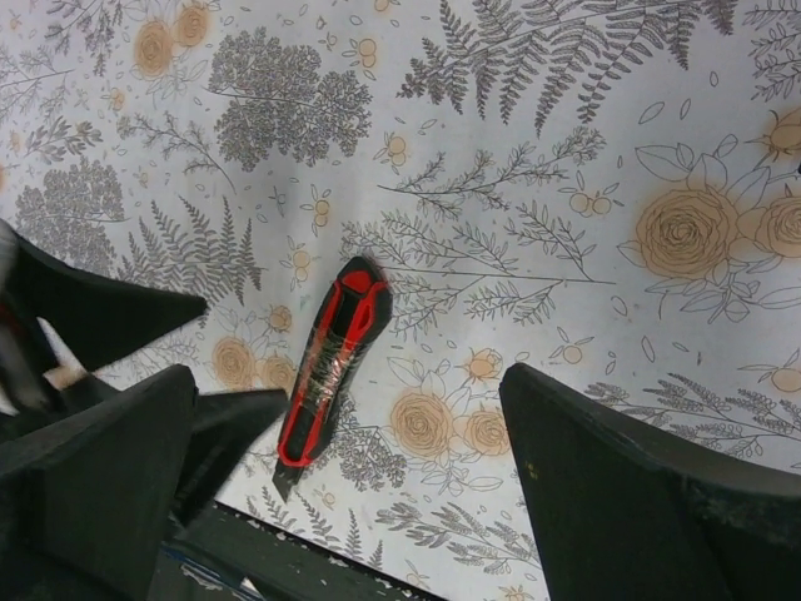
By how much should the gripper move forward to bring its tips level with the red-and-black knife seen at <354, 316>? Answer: 0.12 meters
